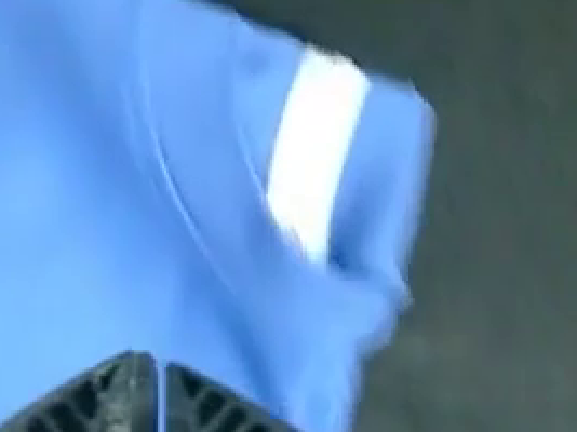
Depth-wise, of the surface at x=534, y=20 and the surface at x=262, y=366, the nearer is the surface at x=262, y=366.
The estimated depth of the surface at x=515, y=217 from the camera is 23.6 cm.
The estimated depth of the surface at x=411, y=234 from the camera is 22.8 cm.
The depth of the surface at x=411, y=387 is 22.5 cm.
